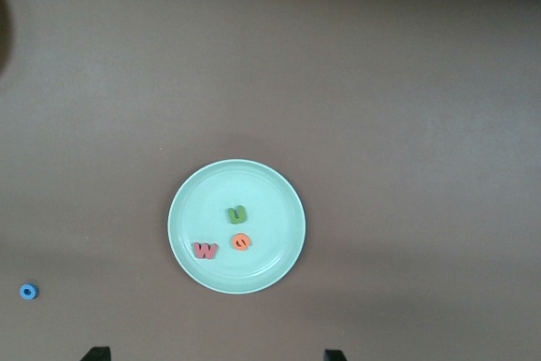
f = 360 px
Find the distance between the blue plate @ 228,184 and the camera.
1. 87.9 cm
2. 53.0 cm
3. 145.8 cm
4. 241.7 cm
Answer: 2
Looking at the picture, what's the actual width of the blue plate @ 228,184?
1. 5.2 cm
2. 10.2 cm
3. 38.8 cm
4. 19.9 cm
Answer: 4
